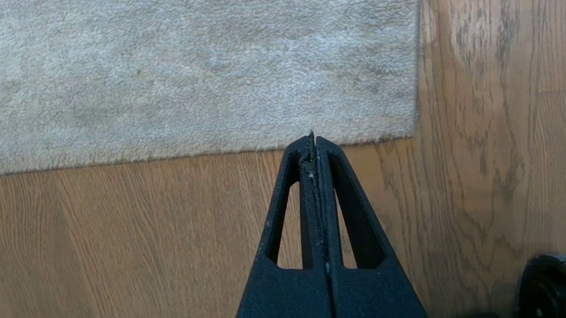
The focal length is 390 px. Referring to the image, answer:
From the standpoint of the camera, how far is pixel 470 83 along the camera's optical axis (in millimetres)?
481

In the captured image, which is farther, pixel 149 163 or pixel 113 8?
pixel 149 163

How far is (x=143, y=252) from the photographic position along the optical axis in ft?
1.815

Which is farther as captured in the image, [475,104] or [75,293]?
[75,293]

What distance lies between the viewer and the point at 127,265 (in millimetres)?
560

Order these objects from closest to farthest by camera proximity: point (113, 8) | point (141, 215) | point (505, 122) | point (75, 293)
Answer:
point (113, 8) → point (505, 122) → point (141, 215) → point (75, 293)

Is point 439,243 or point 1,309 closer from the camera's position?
point 439,243

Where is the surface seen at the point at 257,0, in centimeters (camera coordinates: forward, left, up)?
(45.5, 3.1, 18.7)

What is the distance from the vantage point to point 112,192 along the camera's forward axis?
1.739 feet

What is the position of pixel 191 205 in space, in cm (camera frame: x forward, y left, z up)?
(53.1, 12.9, -6.7)

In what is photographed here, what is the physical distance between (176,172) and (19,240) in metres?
0.281

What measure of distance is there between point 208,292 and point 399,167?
1.094 ft

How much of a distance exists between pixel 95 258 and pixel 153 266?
0.090 m

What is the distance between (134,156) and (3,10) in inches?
9.27

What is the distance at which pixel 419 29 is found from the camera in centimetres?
46.7

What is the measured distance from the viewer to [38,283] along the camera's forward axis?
1.917 feet

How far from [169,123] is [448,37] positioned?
1.197 feet

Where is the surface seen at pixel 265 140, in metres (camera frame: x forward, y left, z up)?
(0.492, 0.024, 0.023)

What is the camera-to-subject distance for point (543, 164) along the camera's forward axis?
50.3 centimetres

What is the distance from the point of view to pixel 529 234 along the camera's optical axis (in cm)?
52.9

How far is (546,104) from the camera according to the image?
48.4 cm

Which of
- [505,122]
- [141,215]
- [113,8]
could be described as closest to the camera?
[113,8]

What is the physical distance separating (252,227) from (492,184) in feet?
1.098
